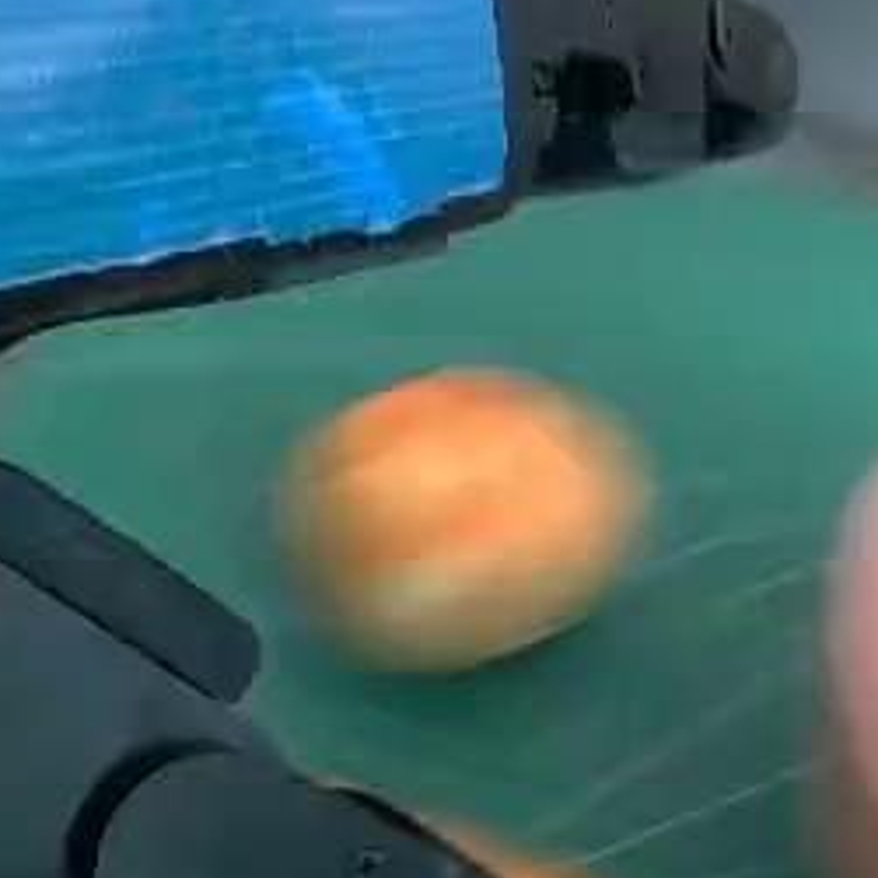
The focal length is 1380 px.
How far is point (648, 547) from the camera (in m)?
0.37
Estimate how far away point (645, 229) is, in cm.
46.8
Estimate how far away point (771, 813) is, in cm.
31.9
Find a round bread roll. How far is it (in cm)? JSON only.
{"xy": [466, 508], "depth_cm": 30.5}
